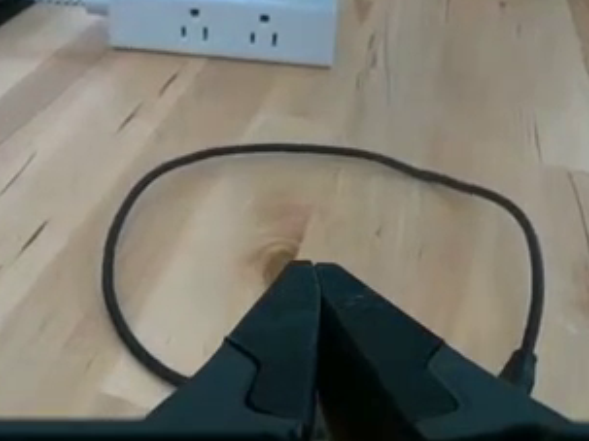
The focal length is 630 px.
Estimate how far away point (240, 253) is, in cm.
24.6
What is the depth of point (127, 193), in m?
0.272
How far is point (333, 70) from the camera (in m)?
0.371
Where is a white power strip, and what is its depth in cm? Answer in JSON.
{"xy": [212, 12], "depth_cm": 36.2}
